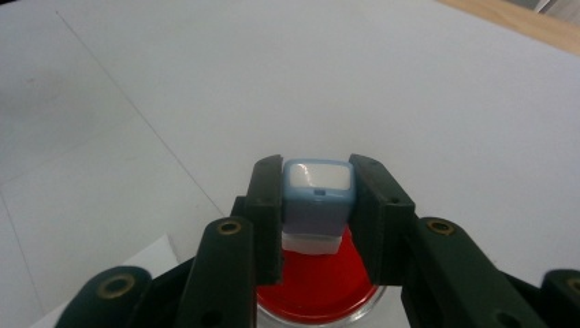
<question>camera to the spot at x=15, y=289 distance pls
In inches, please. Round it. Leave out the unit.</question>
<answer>6</answer>
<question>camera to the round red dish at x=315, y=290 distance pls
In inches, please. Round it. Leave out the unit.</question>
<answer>5</answer>
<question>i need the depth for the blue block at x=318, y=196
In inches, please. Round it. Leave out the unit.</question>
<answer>3</answer>
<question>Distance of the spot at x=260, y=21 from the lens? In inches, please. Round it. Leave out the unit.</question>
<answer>11</answer>
